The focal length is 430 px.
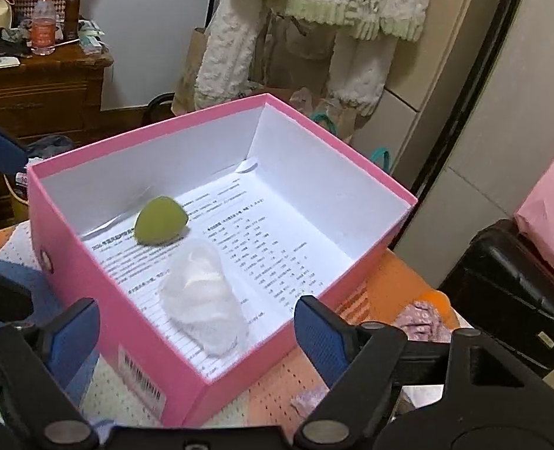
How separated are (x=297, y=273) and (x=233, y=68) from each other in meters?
0.69

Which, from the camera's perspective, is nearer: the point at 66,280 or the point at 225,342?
the point at 66,280

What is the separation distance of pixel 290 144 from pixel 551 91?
2.459 feet

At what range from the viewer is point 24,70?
854mm

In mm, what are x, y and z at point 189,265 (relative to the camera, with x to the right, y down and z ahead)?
(-67, 32, 333)

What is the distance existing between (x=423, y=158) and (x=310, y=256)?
40.65 inches

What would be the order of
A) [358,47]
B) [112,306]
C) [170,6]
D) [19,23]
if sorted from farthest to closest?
[170,6]
[358,47]
[19,23]
[112,306]

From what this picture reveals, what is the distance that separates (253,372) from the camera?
0.29 m

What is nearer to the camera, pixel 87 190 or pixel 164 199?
pixel 87 190

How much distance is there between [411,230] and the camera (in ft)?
4.02

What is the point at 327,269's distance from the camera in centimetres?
45.2

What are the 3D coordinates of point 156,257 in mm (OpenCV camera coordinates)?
(-109, 30, 388)

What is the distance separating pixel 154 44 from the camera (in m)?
1.41

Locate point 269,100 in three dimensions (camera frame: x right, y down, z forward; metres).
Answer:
(-0.006, -0.136, 0.467)

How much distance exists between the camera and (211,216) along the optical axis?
1.489 ft

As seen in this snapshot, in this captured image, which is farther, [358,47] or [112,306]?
[358,47]

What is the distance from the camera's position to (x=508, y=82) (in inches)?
35.30

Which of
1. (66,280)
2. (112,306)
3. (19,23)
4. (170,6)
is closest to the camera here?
(112,306)

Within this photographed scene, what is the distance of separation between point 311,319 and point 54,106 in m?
1.07

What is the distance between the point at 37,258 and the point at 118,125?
134.6 centimetres

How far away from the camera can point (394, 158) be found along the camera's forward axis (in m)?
1.32

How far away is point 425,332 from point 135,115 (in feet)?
4.85

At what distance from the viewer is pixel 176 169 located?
0.42 metres
